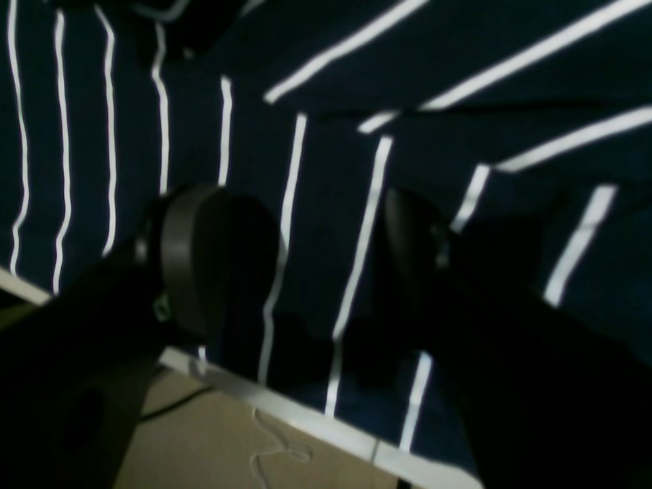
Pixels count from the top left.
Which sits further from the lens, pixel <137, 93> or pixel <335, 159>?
pixel <137, 93>

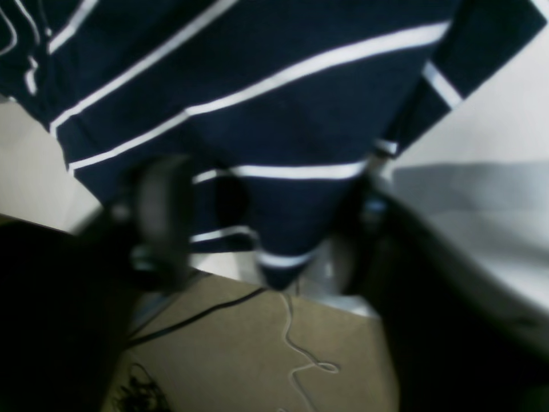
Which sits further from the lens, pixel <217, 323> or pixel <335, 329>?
pixel <217, 323>

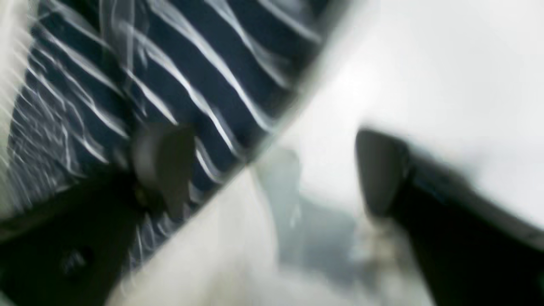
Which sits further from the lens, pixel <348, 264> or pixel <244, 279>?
pixel <244, 279>

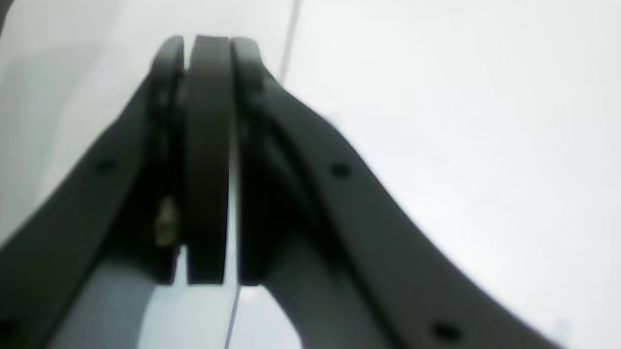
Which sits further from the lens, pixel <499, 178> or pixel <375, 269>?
pixel <499, 178>

